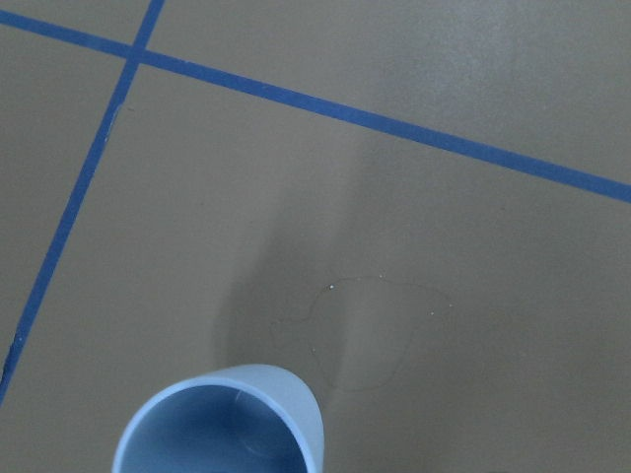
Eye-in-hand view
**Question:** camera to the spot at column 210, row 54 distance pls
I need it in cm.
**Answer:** 31

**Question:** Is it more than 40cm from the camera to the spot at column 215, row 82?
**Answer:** No

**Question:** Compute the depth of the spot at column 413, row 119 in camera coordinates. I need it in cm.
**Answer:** 28

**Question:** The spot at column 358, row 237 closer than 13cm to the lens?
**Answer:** No

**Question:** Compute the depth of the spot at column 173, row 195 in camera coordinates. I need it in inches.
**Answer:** 12

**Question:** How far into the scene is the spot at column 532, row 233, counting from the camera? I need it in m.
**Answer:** 0.27

